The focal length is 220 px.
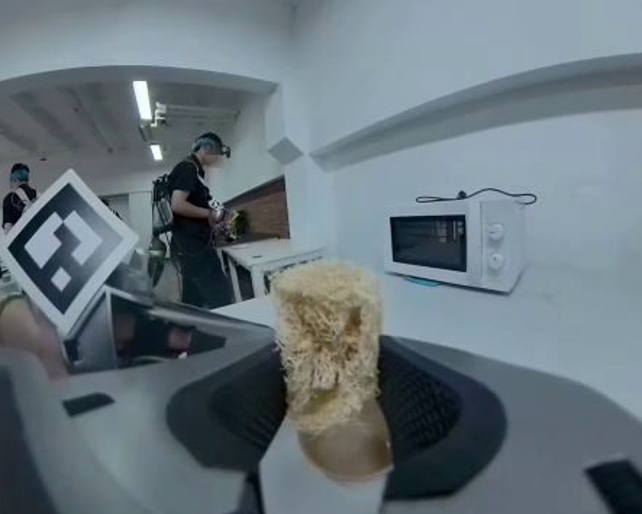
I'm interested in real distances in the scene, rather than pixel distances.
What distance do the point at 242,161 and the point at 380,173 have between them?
247.4 cm

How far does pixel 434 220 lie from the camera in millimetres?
586

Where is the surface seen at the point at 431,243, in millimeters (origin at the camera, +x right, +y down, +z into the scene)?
(330, -34, 612)

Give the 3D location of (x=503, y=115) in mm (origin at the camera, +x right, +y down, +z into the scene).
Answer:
(778, -583, 636)

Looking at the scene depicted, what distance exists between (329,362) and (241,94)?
12.808 ft

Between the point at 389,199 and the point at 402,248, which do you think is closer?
the point at 402,248

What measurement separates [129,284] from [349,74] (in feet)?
5.048

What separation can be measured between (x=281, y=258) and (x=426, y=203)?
3.101ft

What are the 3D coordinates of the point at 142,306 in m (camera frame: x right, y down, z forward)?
(-0.107, 0.032, 0.113)

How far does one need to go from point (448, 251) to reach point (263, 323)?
1.754 feet

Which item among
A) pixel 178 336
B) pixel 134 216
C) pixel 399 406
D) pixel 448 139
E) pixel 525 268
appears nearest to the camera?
pixel 399 406

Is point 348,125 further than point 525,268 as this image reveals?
Yes

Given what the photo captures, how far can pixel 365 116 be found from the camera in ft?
3.553

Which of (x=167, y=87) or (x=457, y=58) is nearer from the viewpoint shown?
(x=457, y=58)

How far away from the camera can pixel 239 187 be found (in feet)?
10.479

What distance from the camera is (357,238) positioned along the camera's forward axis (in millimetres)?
1537

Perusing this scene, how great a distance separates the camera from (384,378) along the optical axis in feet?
0.333

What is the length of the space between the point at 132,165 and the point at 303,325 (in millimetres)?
6308

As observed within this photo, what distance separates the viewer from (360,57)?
0.986m

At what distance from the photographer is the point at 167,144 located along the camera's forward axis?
3948 millimetres

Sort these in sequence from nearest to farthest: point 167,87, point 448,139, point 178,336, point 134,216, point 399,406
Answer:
point 399,406, point 178,336, point 448,139, point 167,87, point 134,216

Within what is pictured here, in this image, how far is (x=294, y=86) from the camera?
57.59 inches

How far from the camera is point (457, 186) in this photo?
2.964 ft
